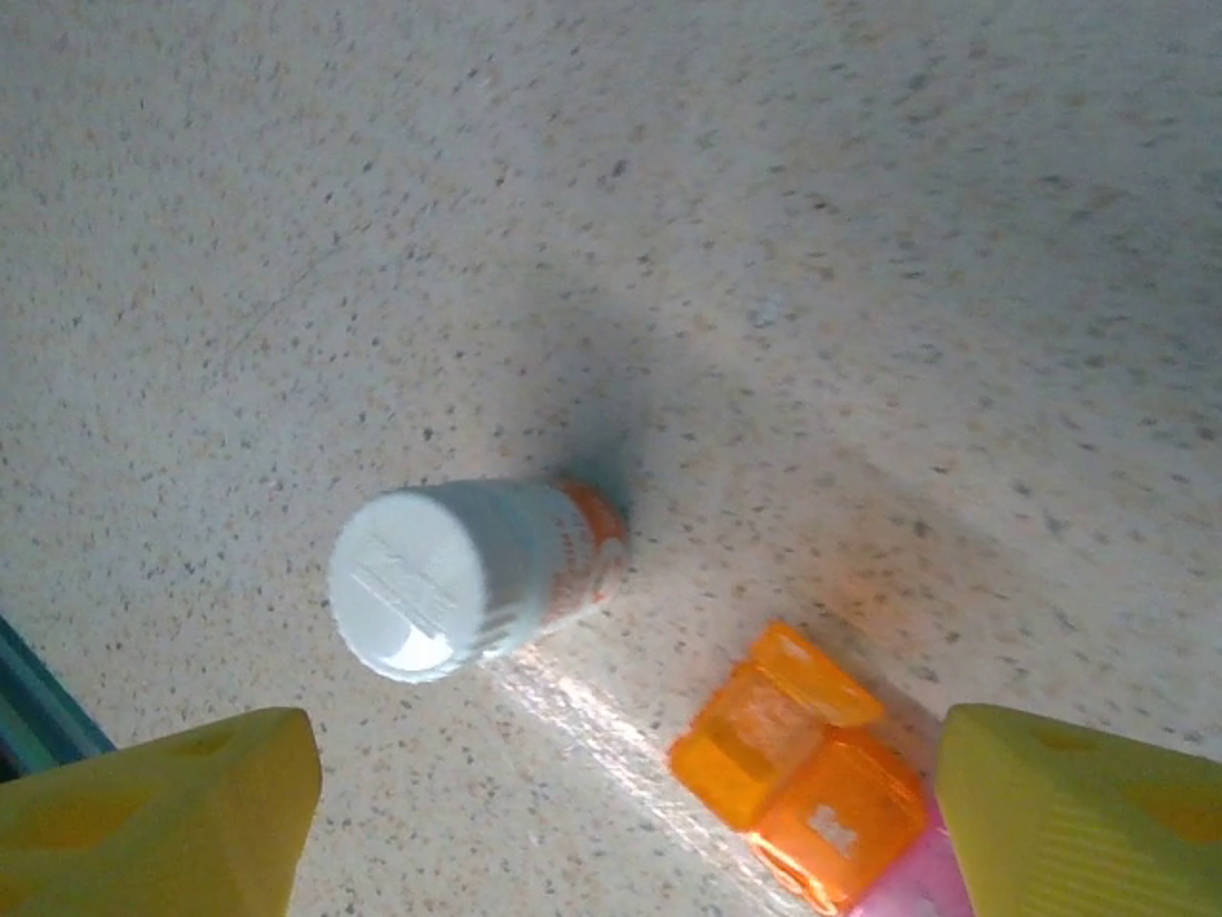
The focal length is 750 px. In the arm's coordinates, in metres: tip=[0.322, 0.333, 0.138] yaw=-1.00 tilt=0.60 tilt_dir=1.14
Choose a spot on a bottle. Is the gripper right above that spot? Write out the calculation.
Bottle: at (461, 572)
Spot straight below the gripper: (776, 603)
Offset right in the image ≈ -0.051 m
Offset up in the image ≈ 0.016 m
Image right, in the arm's axes = (cos(yaw), sin(yaw)) = (cos(-1.00), sin(-1.00)) = (0.540, -0.841)
Image up, in the arm's axes = (-sin(yaw), cos(yaw)) = (0.841, 0.540)
Move = offset right × image right + offset up × image up = -0.051 × (0.540, -0.841) + 0.016 × (0.841, 0.540) = (-0.014, 0.052) m
Target = tip + move = (0.322, 0.333) + (-0.014, 0.052) = (0.308, 0.385) m
Distance to move = √((-0.014)² + 0.052²) = 0.054 m
Lined up (within 0.02 m)? 0.054 ≥ 0.02, so no
